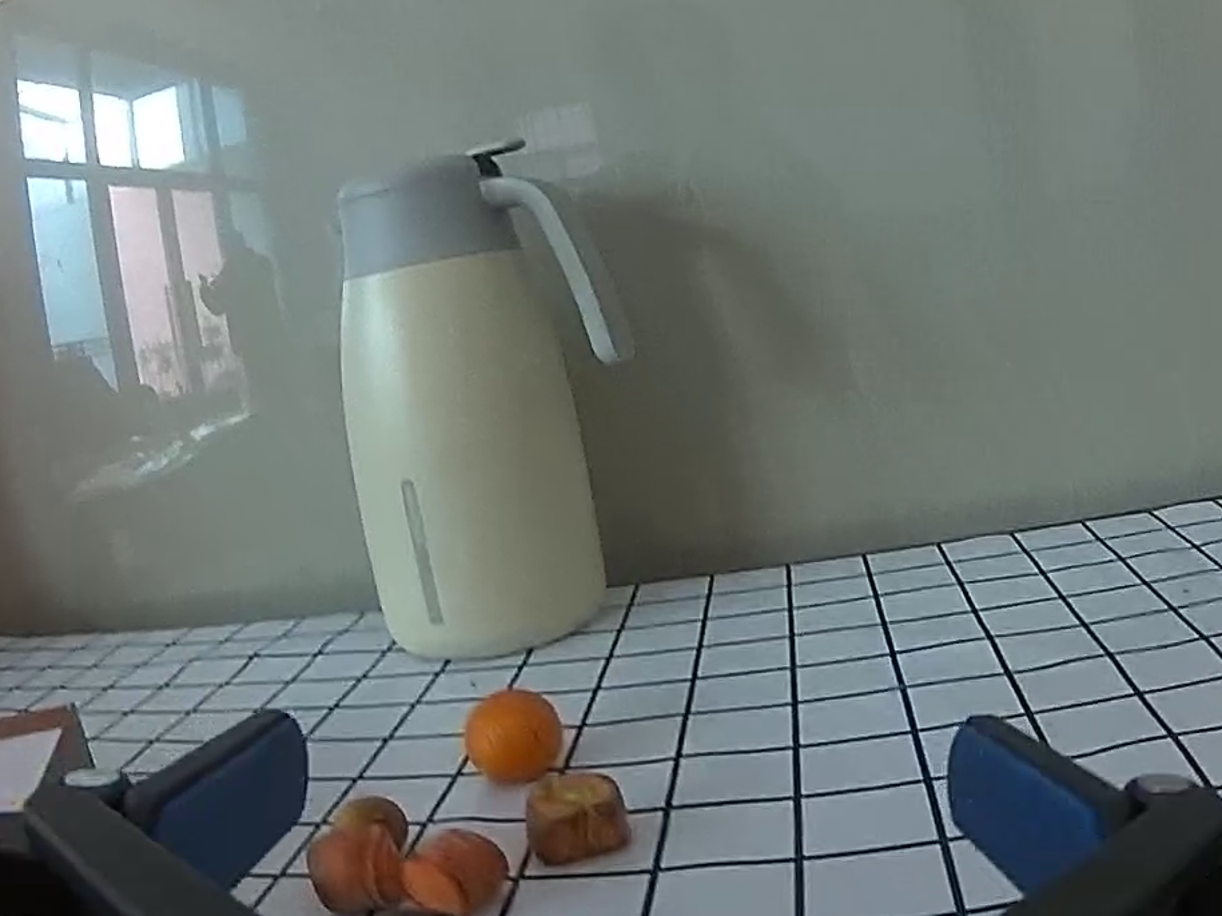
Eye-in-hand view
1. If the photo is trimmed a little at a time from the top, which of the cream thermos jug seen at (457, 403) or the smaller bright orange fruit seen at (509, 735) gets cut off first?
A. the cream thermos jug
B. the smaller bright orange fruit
A.
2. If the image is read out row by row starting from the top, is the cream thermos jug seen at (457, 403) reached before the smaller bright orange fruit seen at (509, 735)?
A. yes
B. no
A.
